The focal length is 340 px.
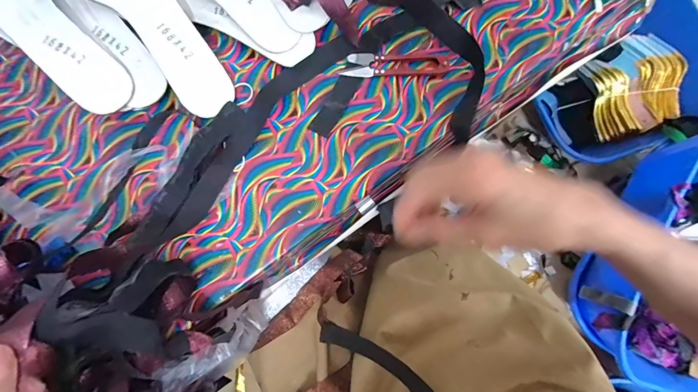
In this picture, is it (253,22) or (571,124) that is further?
(571,124)

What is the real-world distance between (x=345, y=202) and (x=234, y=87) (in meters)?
0.168

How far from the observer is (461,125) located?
13.43 inches

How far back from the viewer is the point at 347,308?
0.432 metres

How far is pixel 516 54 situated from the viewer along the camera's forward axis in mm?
357

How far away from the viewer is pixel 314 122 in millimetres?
352

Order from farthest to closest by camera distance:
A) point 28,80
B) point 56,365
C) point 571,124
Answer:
point 571,124 > point 28,80 > point 56,365

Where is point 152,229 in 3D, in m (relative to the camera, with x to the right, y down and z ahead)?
(-0.189, 0.033, 0.326)

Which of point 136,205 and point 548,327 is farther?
point 548,327

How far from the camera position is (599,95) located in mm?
955

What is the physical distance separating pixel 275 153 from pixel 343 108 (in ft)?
0.276

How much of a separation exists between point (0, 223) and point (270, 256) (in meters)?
0.276

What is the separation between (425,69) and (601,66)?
0.883 meters

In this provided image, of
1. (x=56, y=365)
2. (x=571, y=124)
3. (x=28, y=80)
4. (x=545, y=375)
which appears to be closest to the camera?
(x=56, y=365)

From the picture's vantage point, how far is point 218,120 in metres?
0.336

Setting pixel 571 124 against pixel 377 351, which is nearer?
pixel 377 351

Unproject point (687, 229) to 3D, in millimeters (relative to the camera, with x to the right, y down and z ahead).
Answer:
(731, 73, 734)

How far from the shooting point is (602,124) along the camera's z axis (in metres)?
0.957

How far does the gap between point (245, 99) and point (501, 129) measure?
0.899 metres

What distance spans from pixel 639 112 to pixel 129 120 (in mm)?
1182

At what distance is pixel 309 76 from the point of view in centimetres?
36.5

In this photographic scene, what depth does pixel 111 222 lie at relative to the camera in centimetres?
33.9

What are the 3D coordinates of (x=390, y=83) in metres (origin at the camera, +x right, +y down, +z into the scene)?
(0.044, -0.118, 0.358)
